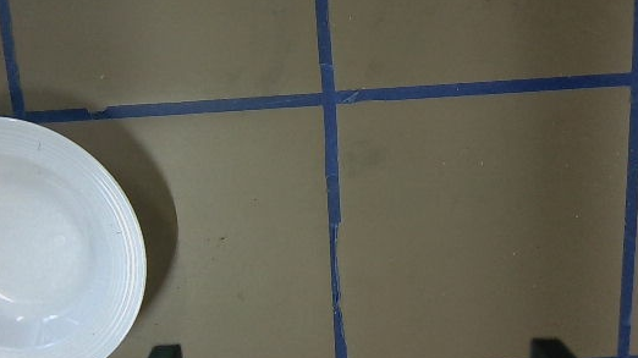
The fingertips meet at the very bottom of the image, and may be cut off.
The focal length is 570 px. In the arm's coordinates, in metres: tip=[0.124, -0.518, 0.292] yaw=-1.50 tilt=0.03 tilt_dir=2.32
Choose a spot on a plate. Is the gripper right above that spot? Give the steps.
Plate: at (32, 247)
Where the gripper would land: (334, 173)
Gap right in the image ≈ -0.251 m
Gap up in the image ≈ -0.057 m
Image right, in the arm's axes = (cos(yaw), sin(yaw)) = (cos(-1.50), sin(-1.50)) = (0.071, -0.997)
Image up, in the arm's axes = (-sin(yaw), cos(yaw)) = (0.997, 0.071)
Move = gap right × image right + gap up × image up = -0.251 × (0.071, -0.997) + (-0.057) × (0.997, 0.071) = (-0.075, 0.246) m
Goal = tip + move = (0.124, -0.518) + (-0.075, 0.246) = (0.049, -0.272) m
Length of the move = √((-0.075)² + 0.246²) = 0.257 m
Lined up (within 0.02 m)? 0.257 ≥ 0.02, so no
